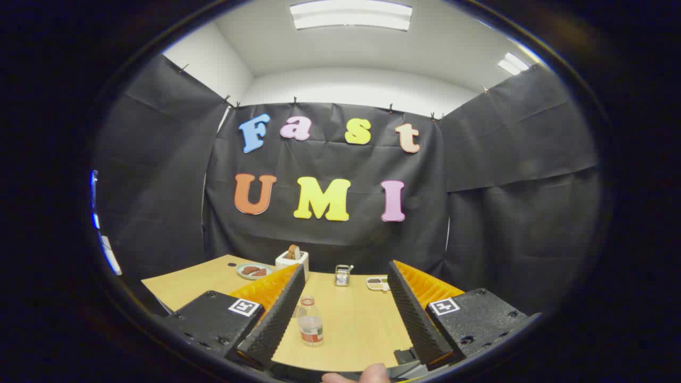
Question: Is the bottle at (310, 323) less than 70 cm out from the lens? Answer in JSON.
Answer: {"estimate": true}

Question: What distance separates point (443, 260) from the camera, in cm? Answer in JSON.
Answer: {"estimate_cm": 101.2}

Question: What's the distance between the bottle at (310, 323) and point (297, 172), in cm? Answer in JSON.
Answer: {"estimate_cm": 103.8}

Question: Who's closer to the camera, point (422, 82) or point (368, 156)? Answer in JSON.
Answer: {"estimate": "point (368, 156)"}

